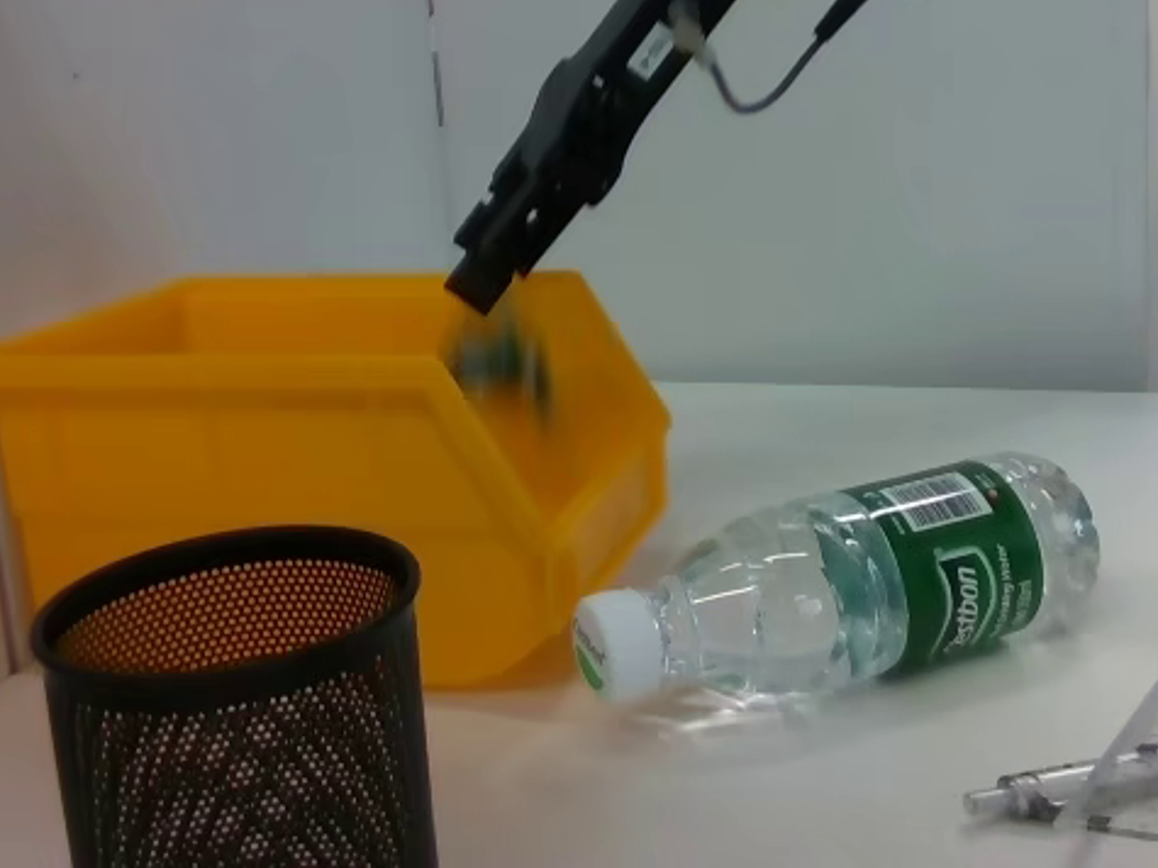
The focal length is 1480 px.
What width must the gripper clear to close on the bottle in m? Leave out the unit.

0.059

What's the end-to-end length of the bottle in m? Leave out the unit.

0.179

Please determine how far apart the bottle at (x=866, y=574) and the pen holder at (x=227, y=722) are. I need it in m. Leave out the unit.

0.225

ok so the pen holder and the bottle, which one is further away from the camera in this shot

bottle

